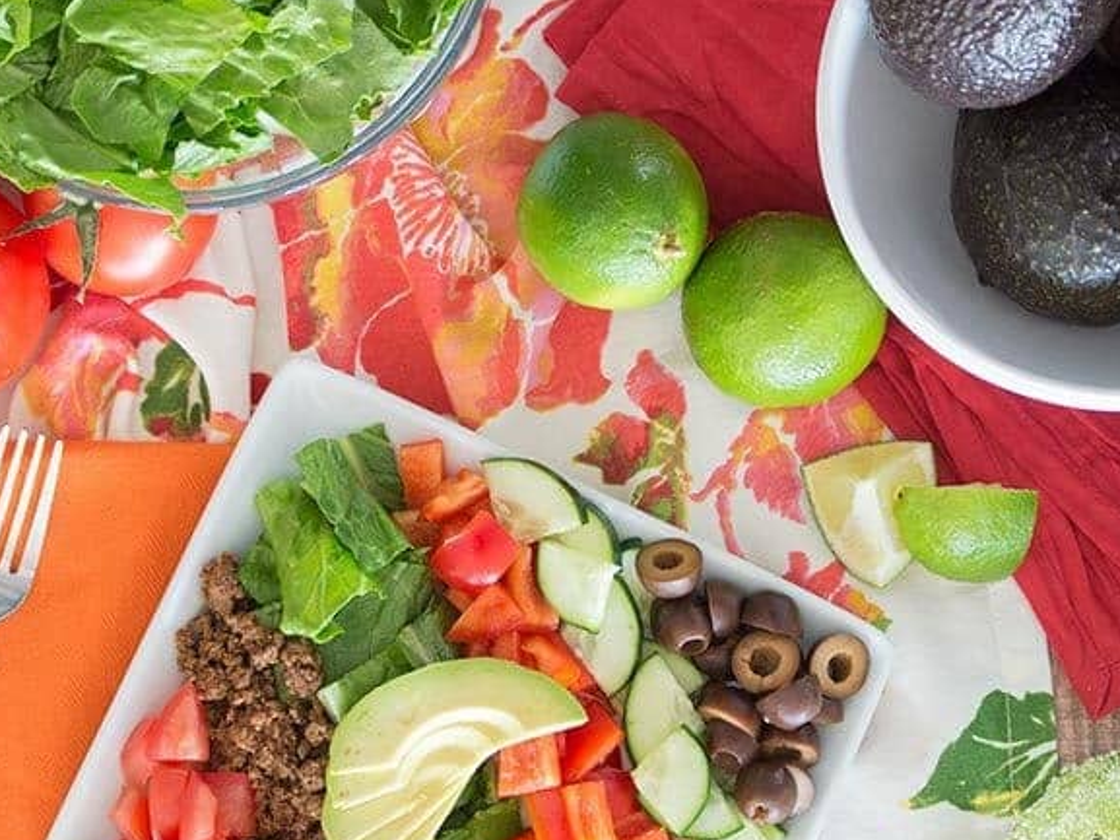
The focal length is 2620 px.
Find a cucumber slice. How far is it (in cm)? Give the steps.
Position in the image: (657, 709)
Opposite edges: (641, 759), (662, 658)
Size in the image = √((662 - 641)² + (759 - 658)²) = 103 px
Actual size ≈ 3.2 cm
Depth = focal length × actual size / size in the image = 2620 × 3.2 / 103 = 81.4 cm
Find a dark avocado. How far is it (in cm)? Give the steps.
Position in the image: (1064, 198)
Opposite edges: (1047, 92), (1086, 324)
Size in the image = √((1086 - 1047)² + (324 - 92)²) = 235 px
Actual size ≈ 6.2 cm
Depth = focal length × actual size / size in the image = 2620 × 6.2 / 235 = 69.1 cm
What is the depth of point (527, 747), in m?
0.789
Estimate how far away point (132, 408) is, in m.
0.840
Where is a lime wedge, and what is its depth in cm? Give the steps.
Position in the image: (868, 505)
Opposite edges: (855, 575), (880, 443)
Size in the image = √((880 - 855)² + (575 - 443)²) = 134 px
Actual size ≈ 4.2 cm
Depth = focal length × actual size / size in the image = 2620 × 4.2 / 134 = 82.1 cm
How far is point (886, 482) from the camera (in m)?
0.821
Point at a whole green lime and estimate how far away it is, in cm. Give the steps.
Position in the image: (781, 311)
Opposite edges: (703, 257), (864, 367)
Size in the image = √((864 - 703)² + (367 - 257)²) = 195 px
Actual size ≈ 5.9 cm
Depth = focal length × actual size / size in the image = 2620 × 5.9 / 195 = 79.3 cm
